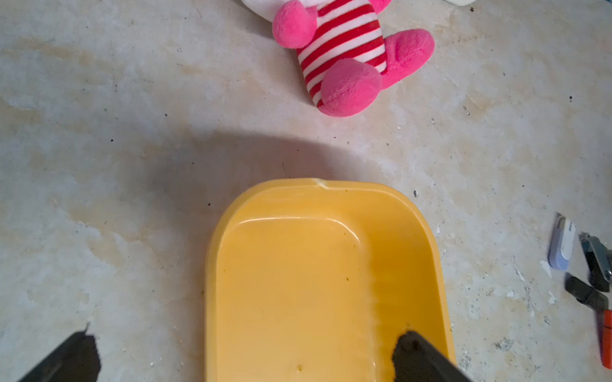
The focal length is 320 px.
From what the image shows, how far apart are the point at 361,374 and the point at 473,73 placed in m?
0.33

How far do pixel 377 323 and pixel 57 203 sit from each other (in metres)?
0.26

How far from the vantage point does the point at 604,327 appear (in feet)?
1.34

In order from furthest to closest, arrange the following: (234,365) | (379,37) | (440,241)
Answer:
(440,241)
(379,37)
(234,365)

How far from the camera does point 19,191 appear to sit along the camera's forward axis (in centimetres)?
18.6

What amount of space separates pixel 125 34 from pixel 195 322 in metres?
0.21

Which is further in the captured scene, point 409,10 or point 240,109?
point 409,10

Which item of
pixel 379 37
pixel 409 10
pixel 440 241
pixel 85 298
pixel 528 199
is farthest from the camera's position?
pixel 528 199

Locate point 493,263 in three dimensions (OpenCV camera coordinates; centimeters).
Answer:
(18.0, 6.4, 36.1)

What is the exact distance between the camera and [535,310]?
37.5cm

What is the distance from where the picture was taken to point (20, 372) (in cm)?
17.7

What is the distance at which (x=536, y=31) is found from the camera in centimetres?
47.1

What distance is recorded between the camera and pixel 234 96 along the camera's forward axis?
264 millimetres

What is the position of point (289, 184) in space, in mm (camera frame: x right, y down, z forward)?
(-12, -4, 201)

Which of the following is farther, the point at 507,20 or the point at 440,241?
the point at 507,20

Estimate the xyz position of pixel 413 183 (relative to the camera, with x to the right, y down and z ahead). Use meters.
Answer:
(0.100, -0.008, 0.334)

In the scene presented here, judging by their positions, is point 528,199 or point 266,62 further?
point 528,199

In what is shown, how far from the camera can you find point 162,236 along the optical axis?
0.733 ft

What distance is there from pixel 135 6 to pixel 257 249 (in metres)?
0.21

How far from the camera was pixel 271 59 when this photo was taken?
28.5 cm

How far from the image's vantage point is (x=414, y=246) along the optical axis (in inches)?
10.15

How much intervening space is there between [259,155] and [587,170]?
16.67 inches

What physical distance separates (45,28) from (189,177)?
0.495ft
